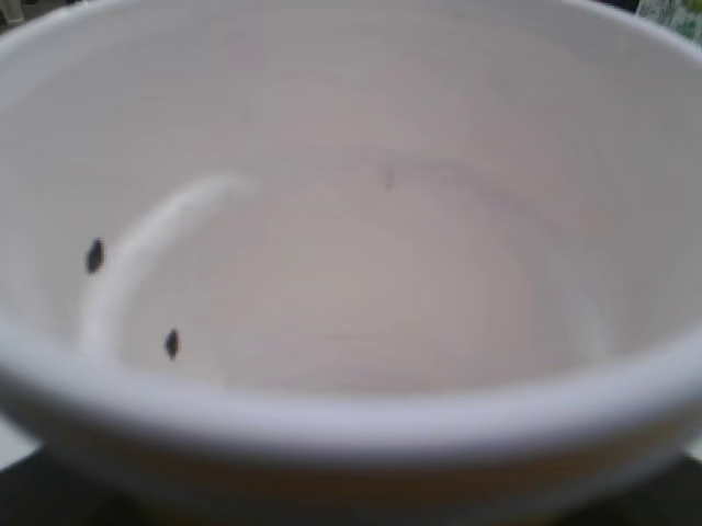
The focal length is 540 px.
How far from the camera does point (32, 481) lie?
0.06 meters

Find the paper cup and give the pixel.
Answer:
(351, 274)
